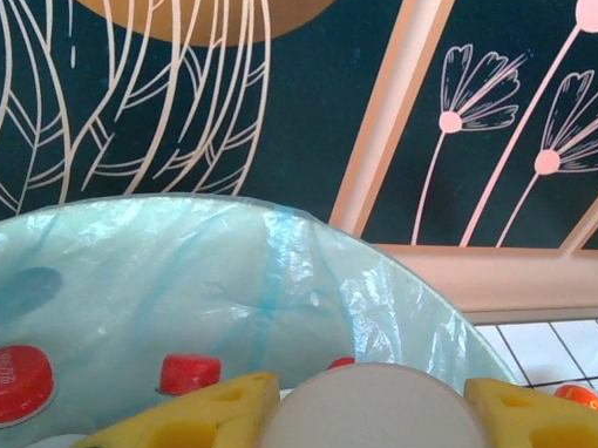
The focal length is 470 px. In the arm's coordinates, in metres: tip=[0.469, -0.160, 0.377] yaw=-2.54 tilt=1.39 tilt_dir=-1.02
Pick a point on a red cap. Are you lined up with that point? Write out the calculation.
Red cap: pixel (20, 384)
Where the gripper would land if lowered vertically: (364, 400)
Gap right in the image ≈ -0.114 m
Gap up in the image ≈ 0.061 m
Image right, in the arm's axes = (cos(yaw), sin(yaw)) = (cos(-2.54), sin(-2.54)) = (-0.824, -0.566)
Image up, in the arm's axes = (-sin(yaw), cos(yaw)) = (0.566, -0.824)
Move = gap right × image right + gap up × image up = -0.114 × (-0.824, -0.566) + 0.061 × (0.566, -0.824) = (0.128, 0.014) m
New position = tip + move = (0.469, -0.160) + (0.128, 0.014) = (0.597, -0.146) m
Length of the move = √(0.128² + 0.014²) = 0.129 m
Lined up (within 0.02 m)? 0.129 ≥ 0.02, so no
